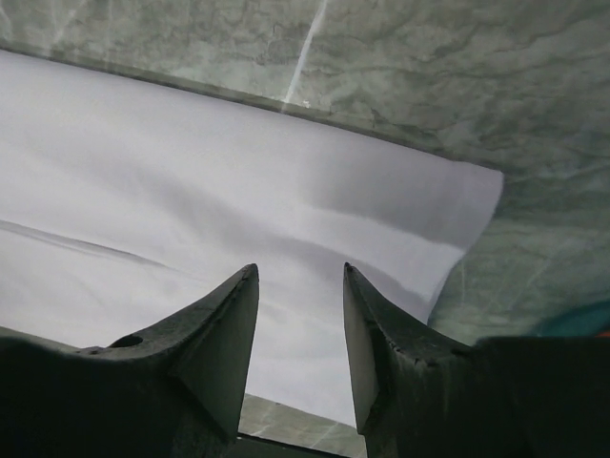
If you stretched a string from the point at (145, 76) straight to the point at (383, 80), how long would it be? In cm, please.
The vector from the point at (145, 76) to the point at (383, 80) has a length of 10.4 cm.
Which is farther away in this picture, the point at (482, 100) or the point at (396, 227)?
Ranking the point at (482, 100) and the point at (396, 227) by depth, the farther comes out as the point at (396, 227).
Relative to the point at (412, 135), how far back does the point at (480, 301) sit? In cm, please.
With the point at (412, 135) set to zero depth, the point at (480, 301) sits at 4.1 cm.
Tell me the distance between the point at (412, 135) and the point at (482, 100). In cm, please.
The 3D distance between the point at (412, 135) and the point at (482, 100) comes to 2.9 cm.
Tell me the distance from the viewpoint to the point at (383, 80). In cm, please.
Relative to the camera, the point at (383, 80) sits at a depth of 14.5 cm.
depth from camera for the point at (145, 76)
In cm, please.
The point at (145, 76) has a depth from the camera of 16.4 cm.
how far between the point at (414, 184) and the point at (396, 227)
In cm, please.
The distance from the point at (414, 184) to the point at (396, 227) is 2.3 cm.
